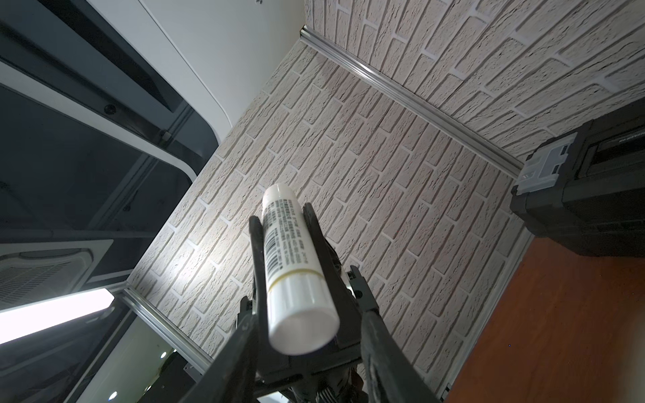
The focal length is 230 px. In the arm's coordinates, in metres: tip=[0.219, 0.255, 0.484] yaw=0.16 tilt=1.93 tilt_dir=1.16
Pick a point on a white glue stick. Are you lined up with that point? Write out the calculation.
White glue stick: at (301, 308)
Going straight down, the gripper lands at: (312, 326)
Error right in the picture: about 0.007 m (measured parallel to the ground, though from here the point appears left of the landing spot)
Error up in the picture: about -0.020 m (measured parallel to the ground, though from here the point appears above the landing spot)
Picture right, in the arm's axes = (cos(yaw), sin(yaw)) = (cos(0.16), sin(0.16)) = (0.987, 0.159)
Picture up, in the arm's axes = (-sin(yaw), cos(yaw)) = (-0.159, 0.987)
Move = error right * picture right + error up * picture up = 0.007 * (0.987, 0.159) + (-0.020) * (-0.159, 0.987) = (0.010, -0.019) m
Target = tip + move = (0.219, 0.255) + (0.010, -0.019) = (0.229, 0.236) m
Length of the move = sqrt(0.010^2 + (-0.019)^2) = 0.021 m
Lined up (within 0.02 m)? 0.021 >= 0.02, so no
